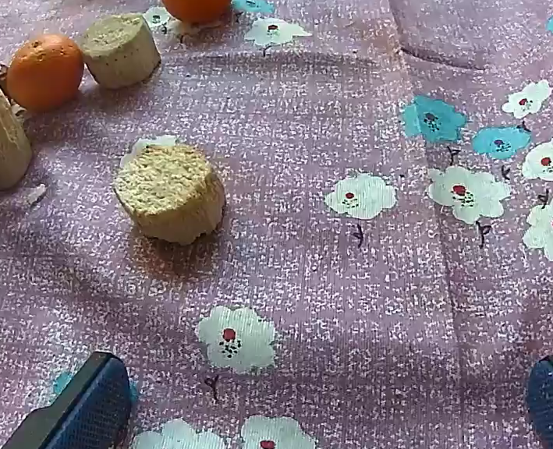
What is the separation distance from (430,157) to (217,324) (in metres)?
0.086

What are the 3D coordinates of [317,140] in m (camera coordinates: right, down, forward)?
(0.014, -0.028, 0.158)

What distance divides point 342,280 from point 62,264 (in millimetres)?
84

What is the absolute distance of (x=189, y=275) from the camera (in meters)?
0.131

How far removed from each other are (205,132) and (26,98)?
78mm

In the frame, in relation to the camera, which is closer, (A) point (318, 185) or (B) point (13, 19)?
(A) point (318, 185)

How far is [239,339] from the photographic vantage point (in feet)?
0.388

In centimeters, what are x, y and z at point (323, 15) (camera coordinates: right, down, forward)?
(2.0, -9.6, 20.5)

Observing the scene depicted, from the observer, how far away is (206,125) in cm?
16.5

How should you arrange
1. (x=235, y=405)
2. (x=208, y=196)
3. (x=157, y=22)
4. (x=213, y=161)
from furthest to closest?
(x=157, y=22), (x=213, y=161), (x=208, y=196), (x=235, y=405)

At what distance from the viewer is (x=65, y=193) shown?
150mm

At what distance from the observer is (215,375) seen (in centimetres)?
11.4

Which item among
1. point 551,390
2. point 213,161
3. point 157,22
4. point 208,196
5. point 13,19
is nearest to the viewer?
point 551,390

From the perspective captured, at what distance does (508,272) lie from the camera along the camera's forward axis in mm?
121

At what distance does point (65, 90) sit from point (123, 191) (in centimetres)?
7.2

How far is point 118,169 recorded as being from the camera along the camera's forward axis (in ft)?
0.519

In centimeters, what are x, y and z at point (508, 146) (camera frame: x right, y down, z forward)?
(7.8, -2.7, 14.7)

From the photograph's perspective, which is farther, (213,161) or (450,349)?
(213,161)

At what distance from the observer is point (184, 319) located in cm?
12.2

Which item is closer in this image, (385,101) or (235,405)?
(235,405)

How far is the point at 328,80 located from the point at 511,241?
0.301ft

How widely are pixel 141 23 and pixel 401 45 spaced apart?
0.350 feet

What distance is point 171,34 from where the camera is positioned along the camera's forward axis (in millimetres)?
206
